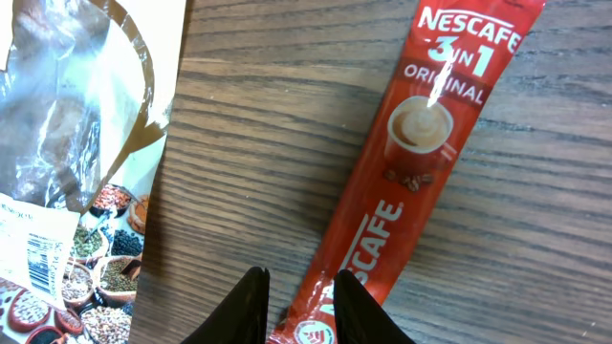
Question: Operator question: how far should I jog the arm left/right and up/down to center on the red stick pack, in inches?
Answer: Right: 1.9 inches / up: 2.8 inches

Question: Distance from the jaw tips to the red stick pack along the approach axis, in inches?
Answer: 1.0 inches

